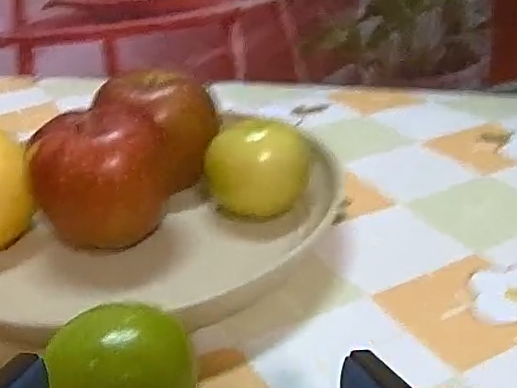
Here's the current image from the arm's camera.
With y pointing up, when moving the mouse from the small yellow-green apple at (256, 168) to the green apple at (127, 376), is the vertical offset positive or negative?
Negative

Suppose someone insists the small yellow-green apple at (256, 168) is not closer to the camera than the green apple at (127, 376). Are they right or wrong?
Right

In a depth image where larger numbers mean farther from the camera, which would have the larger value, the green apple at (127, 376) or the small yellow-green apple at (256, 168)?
The small yellow-green apple

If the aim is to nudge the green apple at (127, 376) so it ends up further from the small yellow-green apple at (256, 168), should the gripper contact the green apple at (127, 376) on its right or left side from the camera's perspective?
Right

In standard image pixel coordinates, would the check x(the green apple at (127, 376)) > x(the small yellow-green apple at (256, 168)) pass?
No

